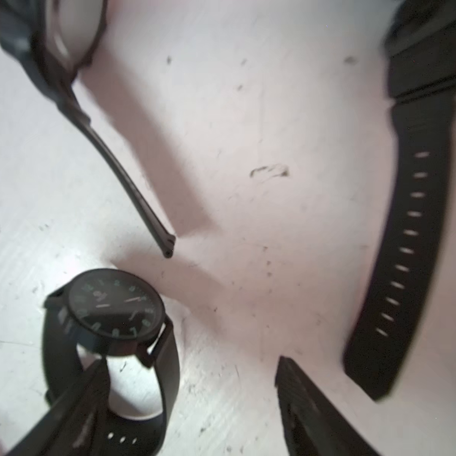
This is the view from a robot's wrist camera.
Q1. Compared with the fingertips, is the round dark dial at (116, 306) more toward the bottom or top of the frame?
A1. Top.

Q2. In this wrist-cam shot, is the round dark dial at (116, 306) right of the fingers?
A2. No

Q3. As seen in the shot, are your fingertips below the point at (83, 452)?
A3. No.

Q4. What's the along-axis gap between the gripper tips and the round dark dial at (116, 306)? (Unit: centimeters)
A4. Approximately 1.3 centimeters.

